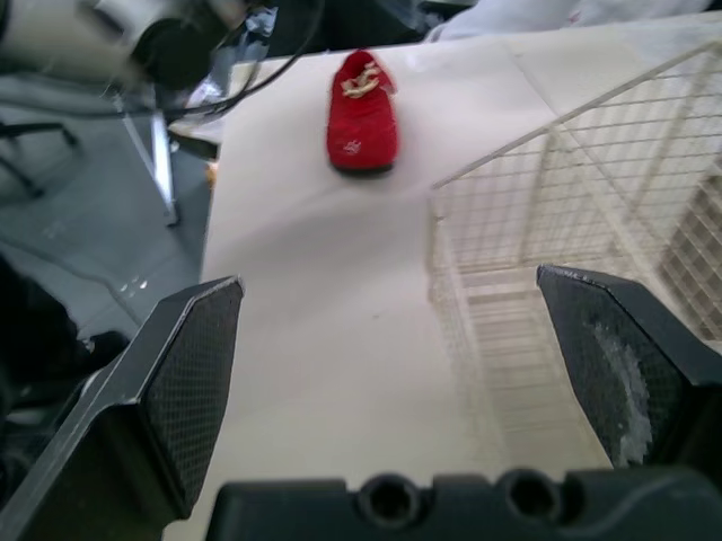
Query: Looking at the picture, what's the actual width of the small red shoe? No need to be exact. Don't use digits.
Result: Sixty-five millimetres
